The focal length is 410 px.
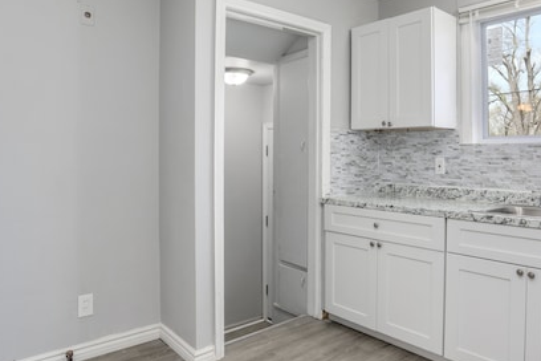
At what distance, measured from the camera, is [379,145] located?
3.38 metres

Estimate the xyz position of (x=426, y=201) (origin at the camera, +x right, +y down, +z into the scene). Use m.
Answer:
(1.09, 0.14, 2.78)

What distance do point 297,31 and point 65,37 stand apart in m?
1.45

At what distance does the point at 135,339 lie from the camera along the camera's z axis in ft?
9.29

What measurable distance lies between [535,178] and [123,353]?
2.77 m

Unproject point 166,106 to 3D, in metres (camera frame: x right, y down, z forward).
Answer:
(-0.66, -0.49, 2.80)

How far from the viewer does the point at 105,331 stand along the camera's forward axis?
9.02 ft

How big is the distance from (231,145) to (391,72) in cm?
253

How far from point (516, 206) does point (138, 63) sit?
259 centimetres

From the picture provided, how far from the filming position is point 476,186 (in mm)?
2722

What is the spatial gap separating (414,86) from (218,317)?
1.95 metres

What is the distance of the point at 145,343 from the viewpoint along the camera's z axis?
2.86m

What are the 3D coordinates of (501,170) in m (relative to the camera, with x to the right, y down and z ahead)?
(1.54, -0.07, 2.59)

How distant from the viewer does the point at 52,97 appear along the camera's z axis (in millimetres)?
2533

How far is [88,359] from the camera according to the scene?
2.67 m

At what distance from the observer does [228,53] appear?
353 centimetres

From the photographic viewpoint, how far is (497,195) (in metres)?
2.58

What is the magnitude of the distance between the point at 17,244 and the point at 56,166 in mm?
462
